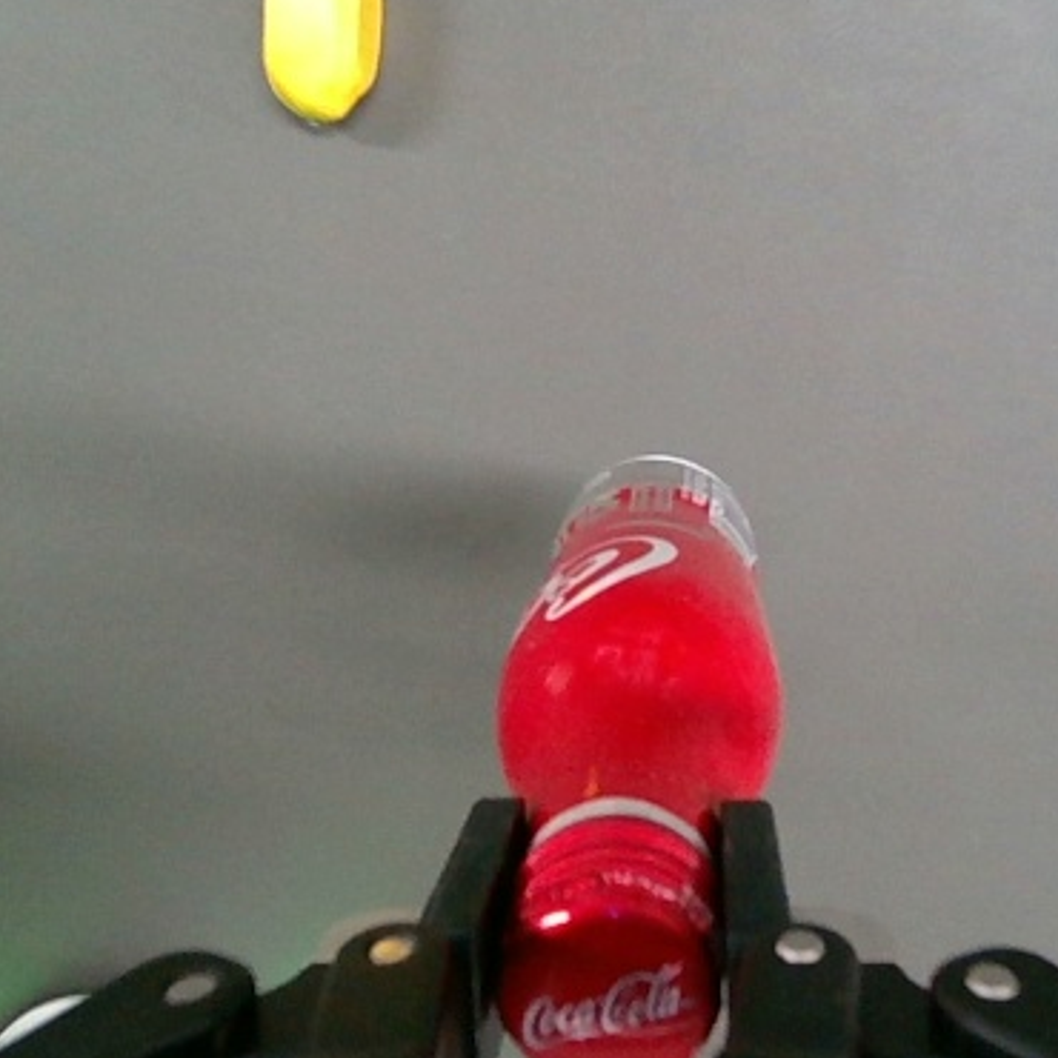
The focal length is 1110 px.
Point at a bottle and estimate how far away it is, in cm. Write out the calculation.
Location: (641, 704)
Opposite edges: (507, 772), (767, 772)
Size in pixels = 767 − 507 = 260 px
Real size ≈ 3.9 cm
Depth = focal length × real size ÷ size in pixels = 1110 × 3.9 ÷ 260 = 16.6 cm
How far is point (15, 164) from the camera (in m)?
0.491
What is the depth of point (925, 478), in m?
0.530
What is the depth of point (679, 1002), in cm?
12.0
